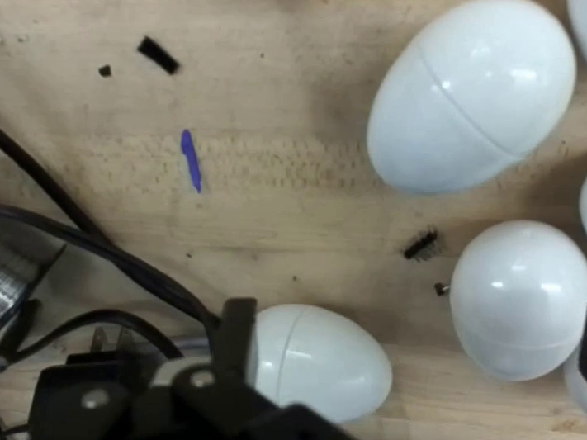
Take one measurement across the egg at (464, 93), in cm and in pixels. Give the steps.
True span ≈ 4.3 cm
Edge pixels: (412, 41), (526, 155)
Span in the image = √((526 - 412)² + (155 - 41)²) = 161 px
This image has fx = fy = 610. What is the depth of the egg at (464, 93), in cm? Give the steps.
Distance from the camera = focal length · true span / span in the image = 610 · 4.3 / 161 = 16.3 cm
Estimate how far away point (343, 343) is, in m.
0.22
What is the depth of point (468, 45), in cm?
15.2
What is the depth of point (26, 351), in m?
0.27
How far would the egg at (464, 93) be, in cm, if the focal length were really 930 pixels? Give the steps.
Distance from the camera = focal length · true span / span in the image = 930 · 4.3 / 161 = 24.8 cm
